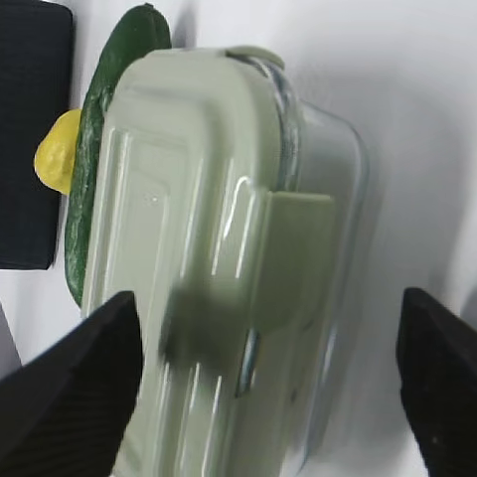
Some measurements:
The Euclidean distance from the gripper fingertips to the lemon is 0.250 m.
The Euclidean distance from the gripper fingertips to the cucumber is 0.188 m.
